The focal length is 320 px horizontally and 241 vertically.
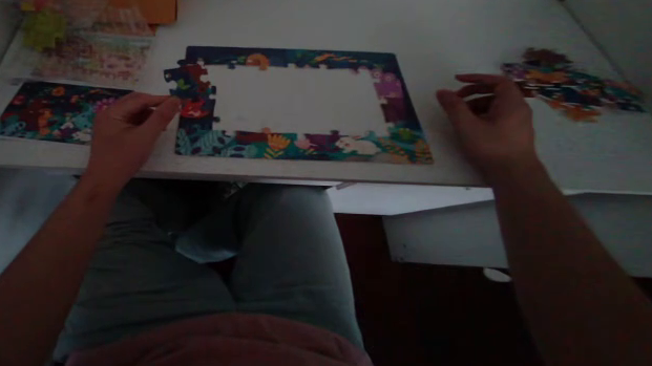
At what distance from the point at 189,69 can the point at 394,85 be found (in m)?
0.302

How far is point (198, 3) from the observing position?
459mm

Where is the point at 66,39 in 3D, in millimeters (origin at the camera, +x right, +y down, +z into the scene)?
(-342, -258, 327)

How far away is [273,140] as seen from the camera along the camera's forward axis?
40.5 cm

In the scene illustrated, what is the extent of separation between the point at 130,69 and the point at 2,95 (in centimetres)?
17.2

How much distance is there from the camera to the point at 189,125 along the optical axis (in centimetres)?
37.1

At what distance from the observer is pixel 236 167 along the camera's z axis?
1.237 ft

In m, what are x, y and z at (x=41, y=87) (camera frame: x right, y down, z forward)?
(-0.355, -0.155, 0.310)

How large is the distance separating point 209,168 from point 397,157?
22.9 cm

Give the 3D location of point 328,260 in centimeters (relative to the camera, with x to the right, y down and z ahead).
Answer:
(-0.3, 14.5, 54.7)

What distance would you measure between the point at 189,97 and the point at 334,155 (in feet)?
0.656

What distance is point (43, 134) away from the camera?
29.8 cm

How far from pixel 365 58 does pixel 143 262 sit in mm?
513

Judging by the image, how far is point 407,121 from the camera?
48.4 cm

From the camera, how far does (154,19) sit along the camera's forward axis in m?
0.383

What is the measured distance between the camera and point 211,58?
16.25 inches

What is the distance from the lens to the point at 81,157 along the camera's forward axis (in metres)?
0.317

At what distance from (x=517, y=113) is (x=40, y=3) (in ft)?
2.049
